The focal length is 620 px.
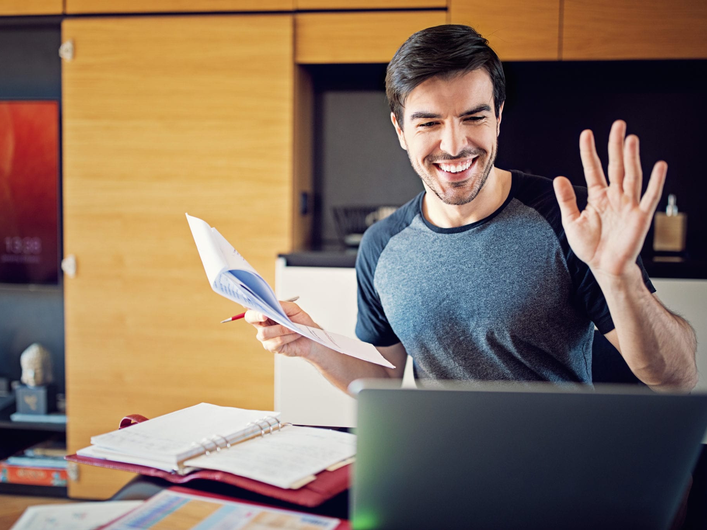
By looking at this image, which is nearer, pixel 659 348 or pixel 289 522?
pixel 289 522

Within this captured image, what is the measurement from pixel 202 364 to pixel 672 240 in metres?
1.80

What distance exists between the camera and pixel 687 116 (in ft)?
8.06

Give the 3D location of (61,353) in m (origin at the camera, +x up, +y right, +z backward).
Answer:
(-0.39, -1.29, -2.72)

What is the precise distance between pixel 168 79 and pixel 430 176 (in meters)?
1.36

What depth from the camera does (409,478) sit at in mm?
592

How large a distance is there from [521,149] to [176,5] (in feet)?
4.72

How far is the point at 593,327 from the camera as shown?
1.33 m

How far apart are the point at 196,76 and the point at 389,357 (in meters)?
1.37

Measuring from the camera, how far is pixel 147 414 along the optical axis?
7.72ft

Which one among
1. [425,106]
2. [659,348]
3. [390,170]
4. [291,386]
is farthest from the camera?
[390,170]

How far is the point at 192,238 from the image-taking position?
226cm

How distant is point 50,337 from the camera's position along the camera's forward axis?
2.72 metres

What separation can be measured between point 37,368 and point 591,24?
243cm

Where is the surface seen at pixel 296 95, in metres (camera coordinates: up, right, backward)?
(0.63, -0.21, -2.28)

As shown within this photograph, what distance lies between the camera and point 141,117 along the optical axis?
89.4 inches

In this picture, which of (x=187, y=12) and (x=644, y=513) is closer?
(x=644, y=513)

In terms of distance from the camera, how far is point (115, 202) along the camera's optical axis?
2300mm

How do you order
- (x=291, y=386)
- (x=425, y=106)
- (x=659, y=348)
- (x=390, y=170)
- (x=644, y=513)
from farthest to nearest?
(x=390, y=170), (x=291, y=386), (x=425, y=106), (x=659, y=348), (x=644, y=513)

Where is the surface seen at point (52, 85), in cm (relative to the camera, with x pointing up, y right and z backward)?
(77, -129, -264)

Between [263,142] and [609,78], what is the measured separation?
1391 millimetres

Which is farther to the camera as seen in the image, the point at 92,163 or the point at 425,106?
the point at 92,163

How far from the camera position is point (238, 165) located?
2.24 metres
